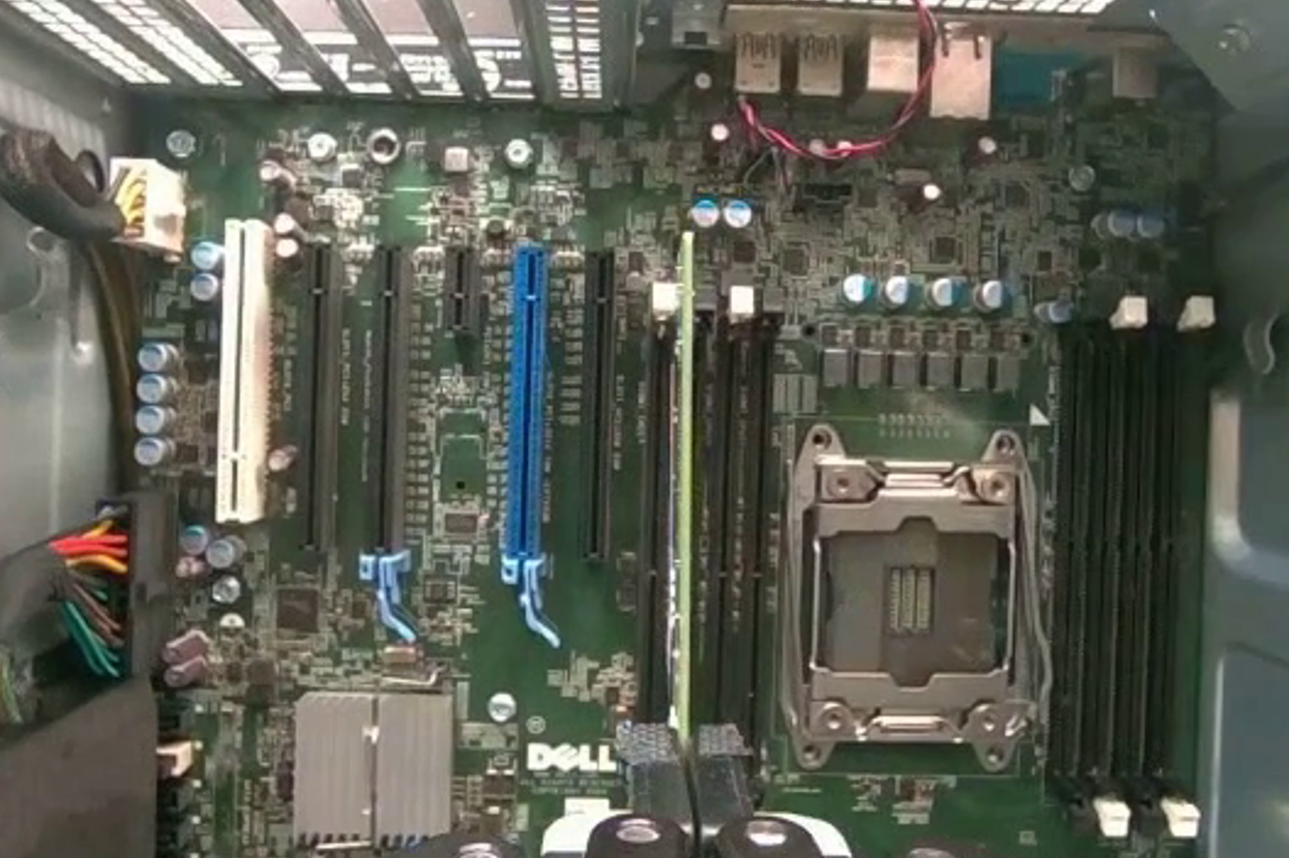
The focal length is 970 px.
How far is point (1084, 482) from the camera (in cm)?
29.1
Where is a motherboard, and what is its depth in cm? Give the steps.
Position in the image: (563, 431)
Edge pixels: (149, 482), (1198, 493)
Size in pixels = sqrt((1198 - 149)^2 + (493 - 482)^2) = 1049 px
Actual size ≈ 31.5 cm
Distance = focal length * actual size / size in pixels = 970 * 31.5 / 1049 = 29.1 cm
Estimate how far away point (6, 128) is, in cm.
23.0
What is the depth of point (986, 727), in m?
0.286
